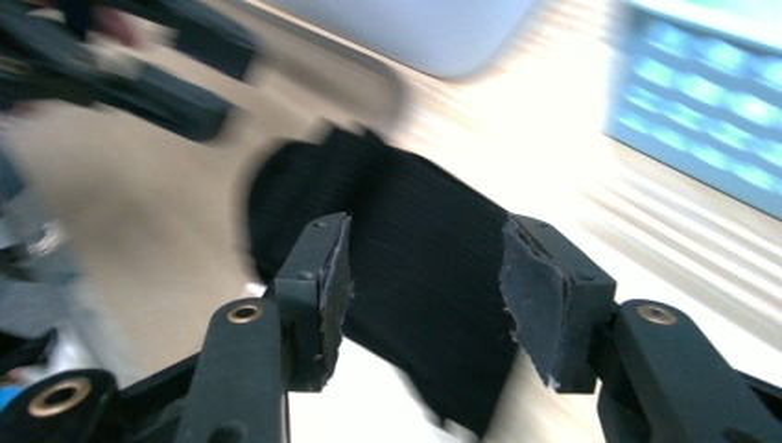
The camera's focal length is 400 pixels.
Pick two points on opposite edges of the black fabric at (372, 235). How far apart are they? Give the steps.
Physical span ≈ 15.5 cm
Endpoints: (272, 157), (515, 347)
Span in pixels = √((515 - 272)² + (347 - 157)²) = 308 px
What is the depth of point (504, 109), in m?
0.207
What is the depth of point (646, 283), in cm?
16.2
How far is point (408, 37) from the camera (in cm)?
20.0
